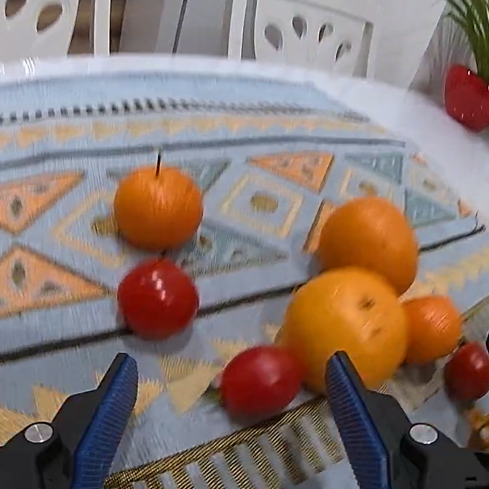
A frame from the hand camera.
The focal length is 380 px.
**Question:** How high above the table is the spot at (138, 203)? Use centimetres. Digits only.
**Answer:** 2.6

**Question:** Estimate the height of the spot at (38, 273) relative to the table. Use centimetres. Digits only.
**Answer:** 0.0

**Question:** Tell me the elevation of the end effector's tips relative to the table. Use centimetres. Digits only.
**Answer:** 2.7

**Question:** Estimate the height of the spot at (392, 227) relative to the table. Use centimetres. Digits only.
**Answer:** 4.7

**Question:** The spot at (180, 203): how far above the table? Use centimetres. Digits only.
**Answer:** 2.6

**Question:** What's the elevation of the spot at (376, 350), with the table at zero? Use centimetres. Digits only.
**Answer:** 3.6

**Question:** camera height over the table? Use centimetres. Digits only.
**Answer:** 14.4

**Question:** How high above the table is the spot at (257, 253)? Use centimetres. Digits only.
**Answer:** 0.0

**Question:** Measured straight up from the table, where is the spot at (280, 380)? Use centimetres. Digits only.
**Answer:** 2.2

